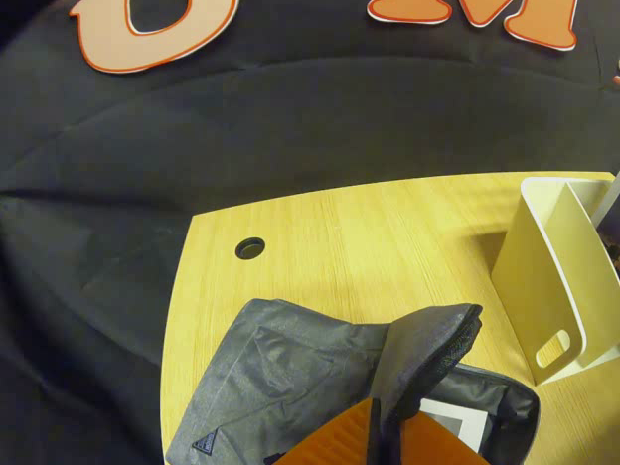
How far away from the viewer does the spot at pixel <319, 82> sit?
18in
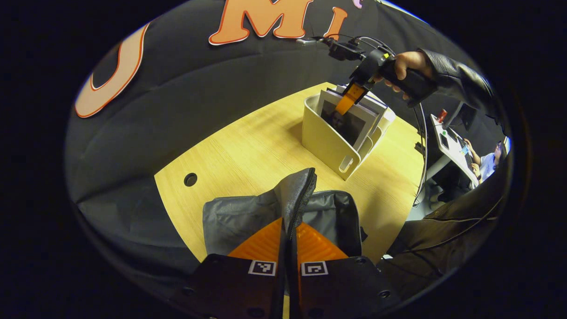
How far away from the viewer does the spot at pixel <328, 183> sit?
18in
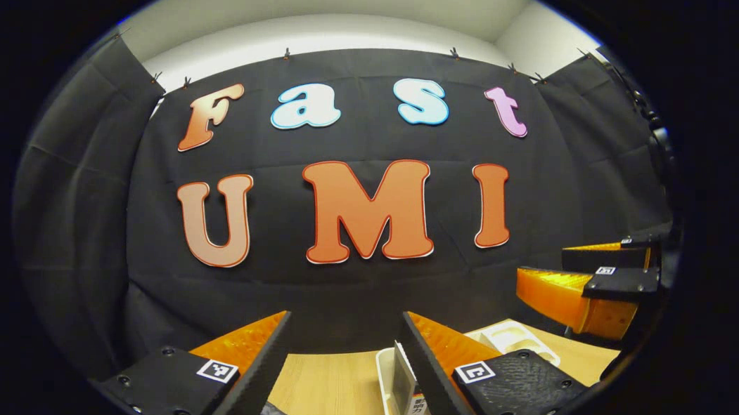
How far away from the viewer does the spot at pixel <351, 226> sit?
25in
